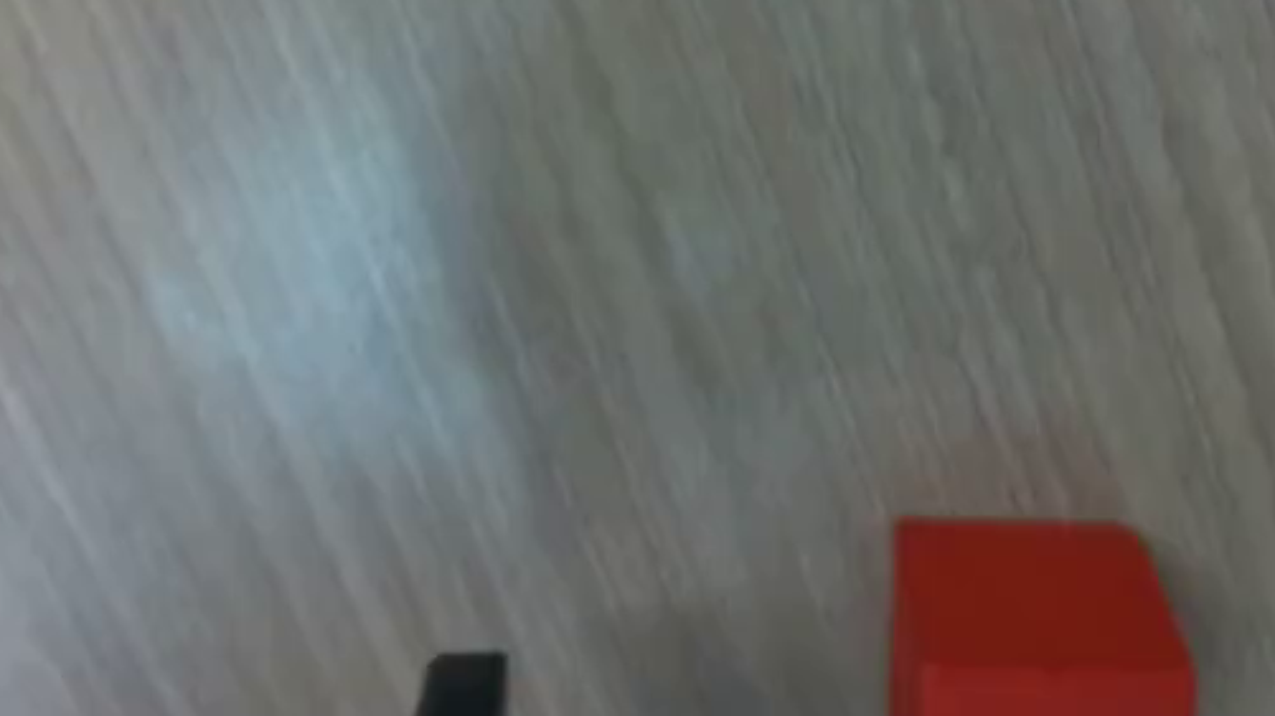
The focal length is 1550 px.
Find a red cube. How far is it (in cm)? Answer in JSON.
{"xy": [1040, 646], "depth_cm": 14.8}
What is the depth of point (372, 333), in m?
0.166
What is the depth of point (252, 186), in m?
0.162
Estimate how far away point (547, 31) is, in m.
0.155
